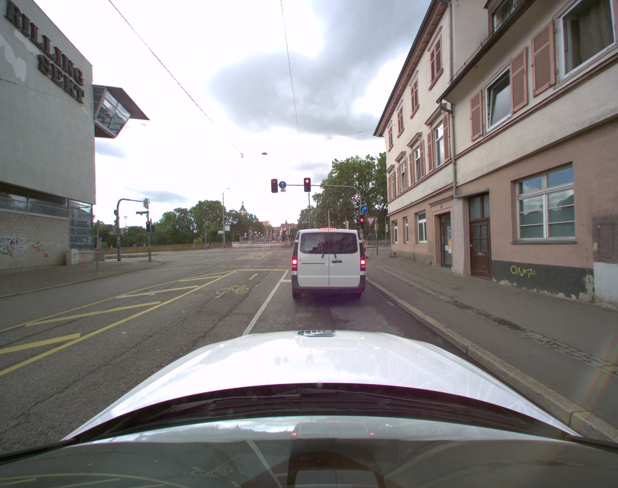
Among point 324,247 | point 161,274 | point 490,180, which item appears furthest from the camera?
point 161,274

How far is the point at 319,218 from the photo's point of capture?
4859 cm

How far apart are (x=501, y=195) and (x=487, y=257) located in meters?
2.20

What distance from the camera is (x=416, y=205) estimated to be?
1357cm

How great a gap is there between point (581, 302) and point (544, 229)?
1.93 m

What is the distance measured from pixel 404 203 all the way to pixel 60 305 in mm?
16462

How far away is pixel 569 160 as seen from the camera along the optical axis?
527 cm

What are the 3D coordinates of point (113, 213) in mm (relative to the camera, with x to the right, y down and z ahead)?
(-18013, -2555, 20837)

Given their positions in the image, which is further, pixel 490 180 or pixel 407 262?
pixel 407 262

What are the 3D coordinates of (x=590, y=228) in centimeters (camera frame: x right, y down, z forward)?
(586, -29, 488)

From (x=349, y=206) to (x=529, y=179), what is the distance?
116ft

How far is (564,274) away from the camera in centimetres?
539

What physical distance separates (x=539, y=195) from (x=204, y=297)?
9503mm

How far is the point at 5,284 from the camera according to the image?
9706 millimetres

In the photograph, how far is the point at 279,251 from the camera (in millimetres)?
27523

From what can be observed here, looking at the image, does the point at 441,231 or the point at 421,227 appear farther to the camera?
the point at 421,227

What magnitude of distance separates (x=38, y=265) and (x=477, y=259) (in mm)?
24118

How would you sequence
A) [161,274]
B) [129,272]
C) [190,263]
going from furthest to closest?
[190,263] > [129,272] > [161,274]

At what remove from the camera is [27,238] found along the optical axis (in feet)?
45.5

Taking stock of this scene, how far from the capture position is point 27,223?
548 inches

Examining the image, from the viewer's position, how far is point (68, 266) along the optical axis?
15860 mm

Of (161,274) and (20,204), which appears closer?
(161,274)

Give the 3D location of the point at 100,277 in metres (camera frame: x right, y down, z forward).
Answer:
(-10.78, 1.71, 11.69)
